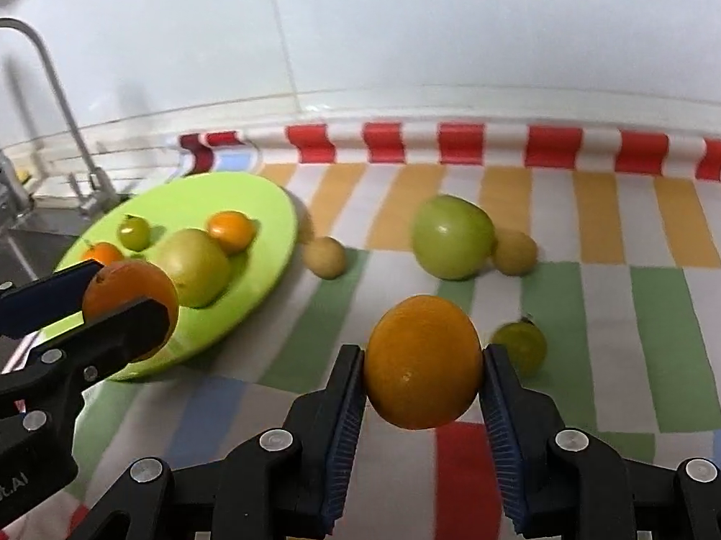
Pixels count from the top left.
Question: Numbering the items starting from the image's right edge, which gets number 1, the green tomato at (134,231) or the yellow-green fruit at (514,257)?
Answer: The yellow-green fruit

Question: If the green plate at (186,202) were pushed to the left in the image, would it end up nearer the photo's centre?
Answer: No

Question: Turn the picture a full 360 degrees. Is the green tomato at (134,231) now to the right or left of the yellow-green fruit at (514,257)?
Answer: Left

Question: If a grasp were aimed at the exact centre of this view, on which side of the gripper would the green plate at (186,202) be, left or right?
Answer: Left

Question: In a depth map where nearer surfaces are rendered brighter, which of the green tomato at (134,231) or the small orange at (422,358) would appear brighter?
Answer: The small orange

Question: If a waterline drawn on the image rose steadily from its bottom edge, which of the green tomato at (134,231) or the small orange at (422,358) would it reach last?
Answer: The green tomato

